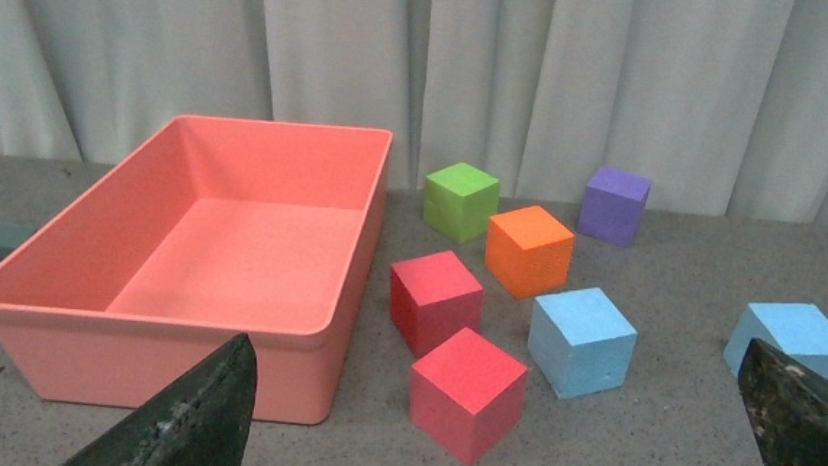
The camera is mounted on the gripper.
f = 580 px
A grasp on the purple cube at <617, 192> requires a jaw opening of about 6 cm.
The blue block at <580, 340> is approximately 9 cm in width.
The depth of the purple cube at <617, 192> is 63 cm.
